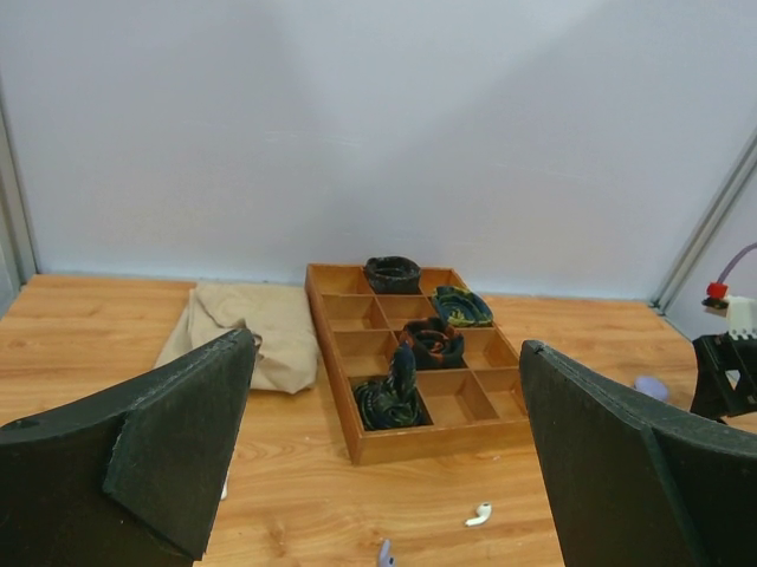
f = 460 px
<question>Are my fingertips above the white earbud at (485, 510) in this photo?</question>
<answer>yes</answer>
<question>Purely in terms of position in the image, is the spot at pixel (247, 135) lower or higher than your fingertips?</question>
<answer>higher</answer>
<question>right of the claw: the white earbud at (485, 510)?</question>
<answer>yes</answer>
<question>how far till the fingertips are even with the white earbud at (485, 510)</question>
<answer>48 mm</answer>
